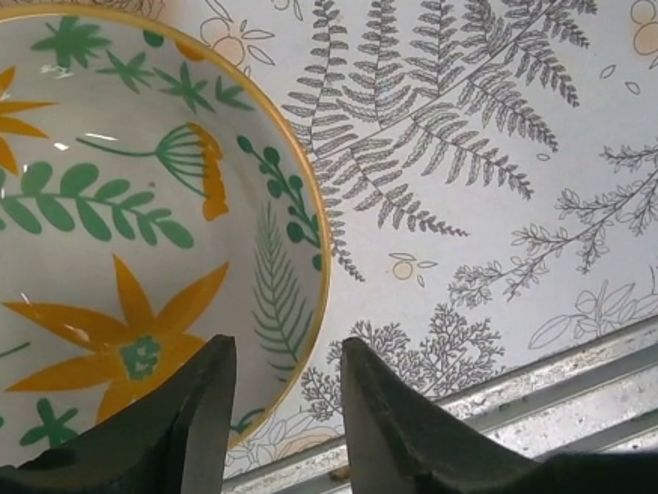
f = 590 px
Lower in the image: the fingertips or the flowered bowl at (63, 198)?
The fingertips are lower in the image.
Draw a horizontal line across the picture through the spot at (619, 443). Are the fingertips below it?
No.
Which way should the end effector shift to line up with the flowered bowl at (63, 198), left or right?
Confirmed: left.
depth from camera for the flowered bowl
It's roughly 7 inches from the lens.
